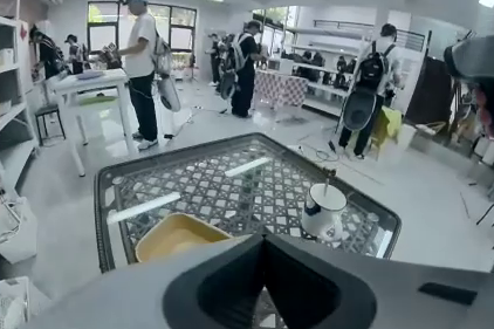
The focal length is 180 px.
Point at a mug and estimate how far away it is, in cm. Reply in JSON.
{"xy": [324, 205], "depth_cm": 30.2}
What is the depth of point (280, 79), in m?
2.730
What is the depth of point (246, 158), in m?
0.596
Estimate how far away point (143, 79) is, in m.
1.424
